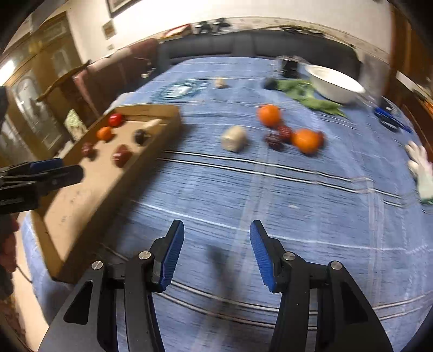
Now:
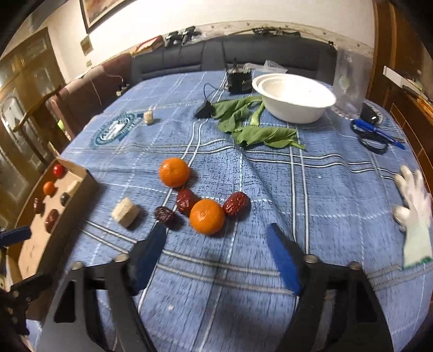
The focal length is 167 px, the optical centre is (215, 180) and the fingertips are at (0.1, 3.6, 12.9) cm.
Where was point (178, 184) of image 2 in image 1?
[274, 123]
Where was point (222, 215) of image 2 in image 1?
[318, 141]
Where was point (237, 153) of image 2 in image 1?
[310, 111]
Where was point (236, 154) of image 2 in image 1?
[309, 111]
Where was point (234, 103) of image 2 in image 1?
[291, 82]
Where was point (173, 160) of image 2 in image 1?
[271, 106]
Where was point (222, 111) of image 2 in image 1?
[283, 86]
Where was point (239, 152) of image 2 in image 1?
[311, 111]
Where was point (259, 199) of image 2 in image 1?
[333, 137]
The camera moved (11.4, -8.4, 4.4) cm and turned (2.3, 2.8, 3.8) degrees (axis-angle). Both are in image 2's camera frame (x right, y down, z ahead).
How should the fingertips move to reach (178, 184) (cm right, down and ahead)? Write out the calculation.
Match in image 1: (274, 123)
Lens distortion: too large to triangulate
Depth by eye ≈ 18.5 cm
Right of the camera = (x - centre x) × depth / focal length = (178 - 215) × 18.5 / 167 = -4.1 cm
Down from the camera = (y - centre y) × depth / focal length = (184 - 180) × 18.5 / 167 = 0.4 cm
Offset = (right, down, depth) - fingertips = (-4.1, 0.4, 18.5) - (0.1, 3.6, 12.9) = (-4.2, -3.2, 5.6) cm
Is that point where the fingertips would close? no
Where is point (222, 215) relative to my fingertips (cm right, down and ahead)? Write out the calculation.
Match in image 1: (318, 141)
Lens distortion: too large to triangulate
Depth by eye ≈ 14.3 cm
Right of the camera = (x - centre x) × depth / focal length = (222 - 215) × 14.3 / 167 = 0.6 cm
Down from the camera = (y - centre y) × depth / focal length = (215 - 180) × 14.3 / 167 = 3.0 cm
Offset = (right, down, depth) - fingertips = (0.6, 3.0, 14.3) - (0.1, 3.6, 12.9) = (0.5, -0.6, 1.4) cm
Is that point where the fingertips would close? maybe
